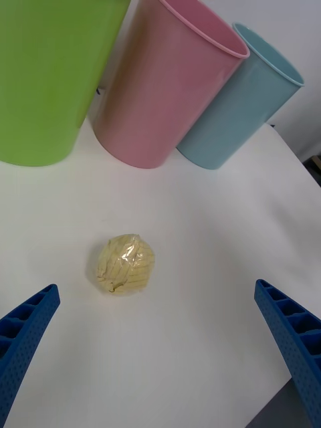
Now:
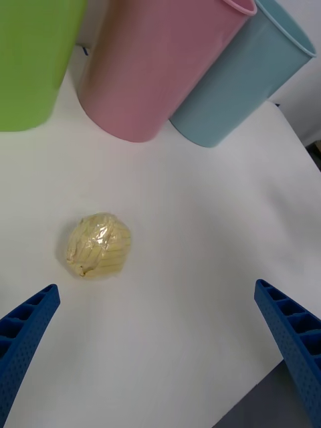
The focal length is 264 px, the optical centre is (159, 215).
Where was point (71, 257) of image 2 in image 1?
[102, 274]
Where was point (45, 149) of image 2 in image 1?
[70, 180]
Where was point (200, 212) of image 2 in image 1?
[211, 230]
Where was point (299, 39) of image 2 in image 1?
[287, 70]
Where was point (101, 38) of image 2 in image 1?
[116, 82]
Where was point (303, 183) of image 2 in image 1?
[304, 197]
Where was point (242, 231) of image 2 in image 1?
[251, 246]
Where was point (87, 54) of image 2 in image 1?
[99, 94]
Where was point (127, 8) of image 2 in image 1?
[139, 59]
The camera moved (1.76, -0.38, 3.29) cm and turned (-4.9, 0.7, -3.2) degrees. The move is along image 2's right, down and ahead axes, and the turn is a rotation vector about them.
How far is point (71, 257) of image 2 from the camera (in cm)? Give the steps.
In image 1: (102, 274)
Lens distortion: small
Corrected for the turn = (102, 274) rotated by (4.9, -0.7, 3.2) degrees = (97, 248)
Disparity in x = 97 - 71 = 26 px
Pixels from centre = 97 - 159 = -62 px
Depth = (focal length · move right - pixels from centre · move ahead) / disparity = (264 · 1.76 - (-62) · 3.29) / 26 = (464.64 - (-203.98)) / 26 = 668.62 / 26 = 25.7 cm
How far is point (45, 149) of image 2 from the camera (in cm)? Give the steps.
In image 1: (70, 180)
Lens distortion: small
Corrected for the turn = (70, 180) rotated by (4.9, -0.7, 3.2) degrees = (68, 151)
Disparity in x = 68 - 45 = 23 px
Pixels from centre = 68 - 159 = -91 px
Depth = (focal length · move right - pixels from centre · move ahead) / disparity = (264 · 1.76 - (-91) · 3.29) / 23 = (464.64 - (-299.39)) / 23 = 764.03 / 23 = 33.2 cm
